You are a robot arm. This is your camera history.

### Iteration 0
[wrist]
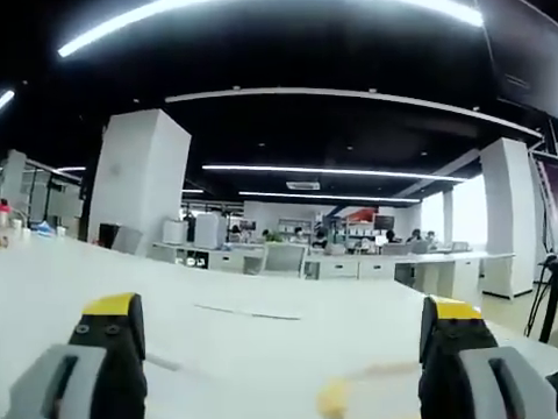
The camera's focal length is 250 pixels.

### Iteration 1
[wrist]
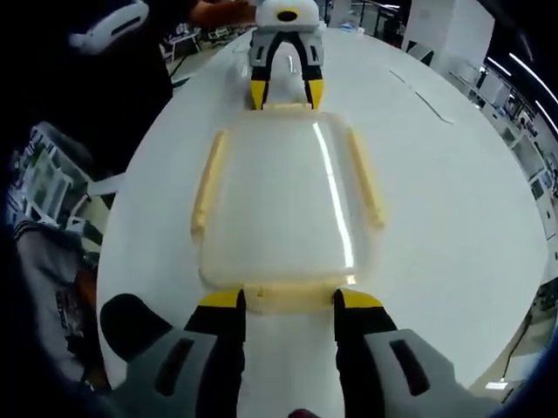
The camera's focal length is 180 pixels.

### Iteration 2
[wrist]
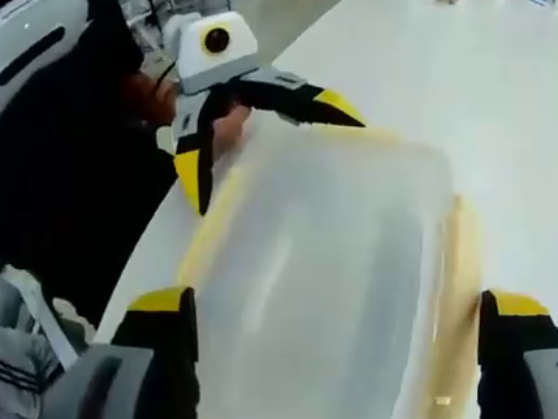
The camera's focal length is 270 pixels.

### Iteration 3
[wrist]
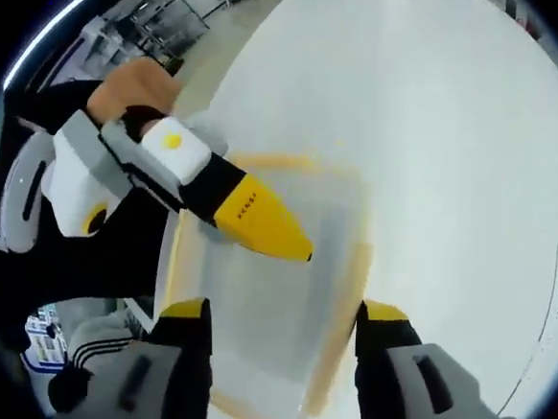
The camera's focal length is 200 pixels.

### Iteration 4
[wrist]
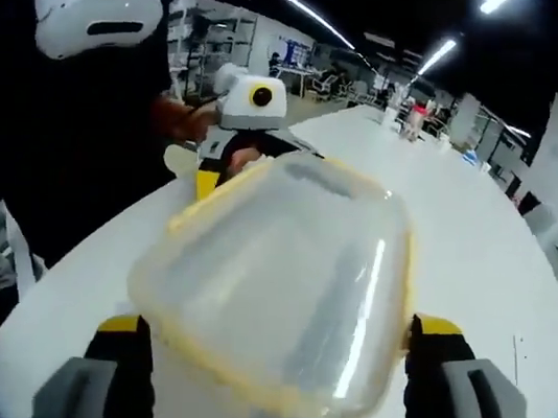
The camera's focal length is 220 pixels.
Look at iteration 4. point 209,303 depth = 15.8 centimetres
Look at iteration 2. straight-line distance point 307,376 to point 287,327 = 4.1 centimetres
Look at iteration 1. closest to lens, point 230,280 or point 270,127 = point 230,280
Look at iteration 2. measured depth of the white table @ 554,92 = 24.5 centimetres
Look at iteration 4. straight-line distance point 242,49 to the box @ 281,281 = 536.8 centimetres
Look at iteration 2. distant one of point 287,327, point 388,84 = point 388,84
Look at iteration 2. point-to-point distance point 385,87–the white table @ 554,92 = 31.3 centimetres
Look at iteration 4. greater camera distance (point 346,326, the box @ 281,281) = the box @ 281,281
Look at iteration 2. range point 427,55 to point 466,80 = 9.8 centimetres
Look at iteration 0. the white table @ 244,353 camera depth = 34.8 centimetres
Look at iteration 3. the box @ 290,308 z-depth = 17.9 centimetres
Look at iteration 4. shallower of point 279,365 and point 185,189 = point 279,365
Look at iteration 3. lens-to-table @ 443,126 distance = 15.5 centimetres
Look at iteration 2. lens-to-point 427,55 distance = 36.3 centimetres
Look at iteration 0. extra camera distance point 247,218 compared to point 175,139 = 186.9 centimetres
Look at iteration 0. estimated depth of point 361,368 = 29.4 centimetres
